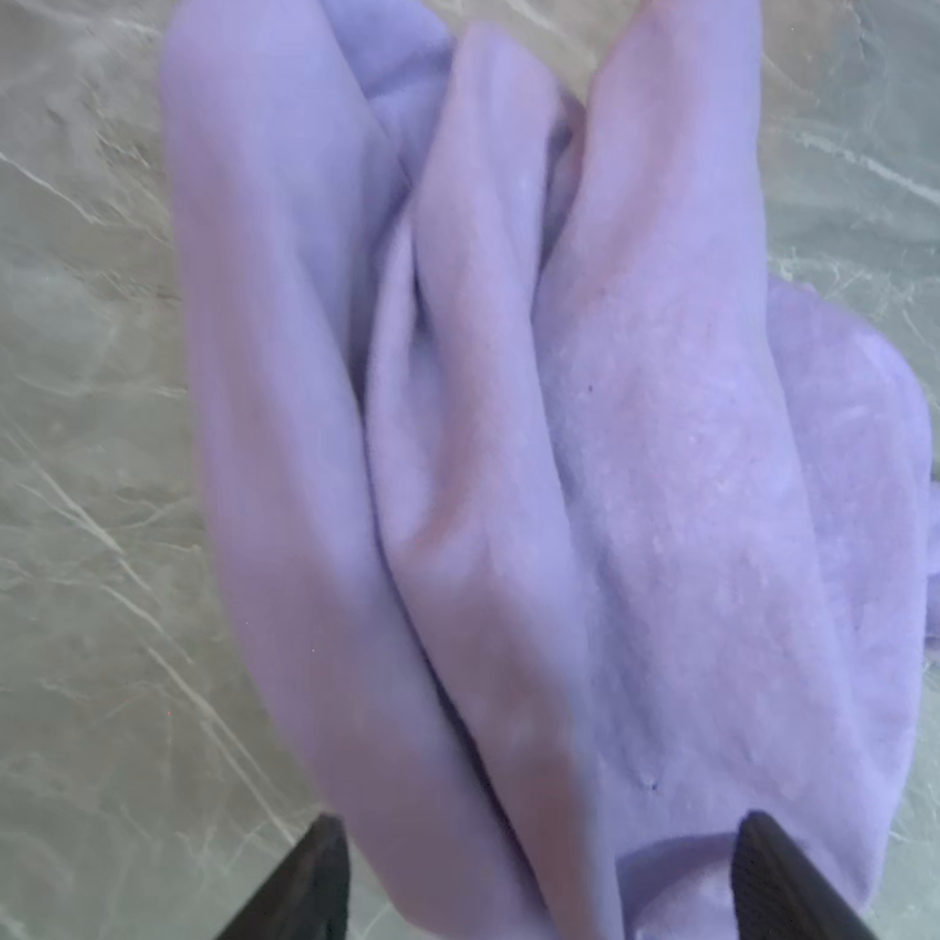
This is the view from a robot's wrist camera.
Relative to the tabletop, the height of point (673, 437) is 0.08 m.
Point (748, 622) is 0.07 m above the tabletop.
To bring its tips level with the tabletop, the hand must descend 0.09 m.
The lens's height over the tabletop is 0.20 m.
